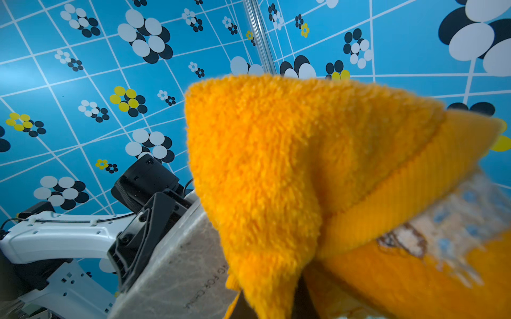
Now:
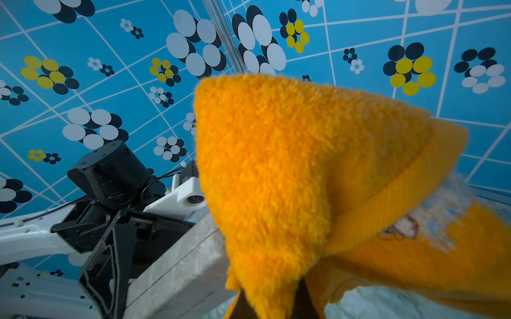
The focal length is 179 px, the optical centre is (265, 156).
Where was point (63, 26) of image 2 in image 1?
[148, 65]
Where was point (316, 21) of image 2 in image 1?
[363, 73]
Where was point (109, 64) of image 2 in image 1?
[173, 96]
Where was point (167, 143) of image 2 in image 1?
hidden
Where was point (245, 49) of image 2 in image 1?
hidden
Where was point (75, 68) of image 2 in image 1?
[147, 97]
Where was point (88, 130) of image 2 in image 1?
[144, 148]
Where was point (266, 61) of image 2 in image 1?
hidden
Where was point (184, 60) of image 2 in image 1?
hidden
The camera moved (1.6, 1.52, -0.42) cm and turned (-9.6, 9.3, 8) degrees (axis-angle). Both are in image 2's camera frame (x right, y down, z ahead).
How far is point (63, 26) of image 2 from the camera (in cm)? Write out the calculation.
Match in image 1: (148, 65)
Lens distortion: small, but non-square pixels can throw off triangulation
Estimated depth ≈ 48.7 cm
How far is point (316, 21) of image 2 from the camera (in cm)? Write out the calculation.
Match in image 1: (363, 73)
Lens distortion: small, but non-square pixels can throw off triangulation
Estimated depth ≈ 47.9 cm
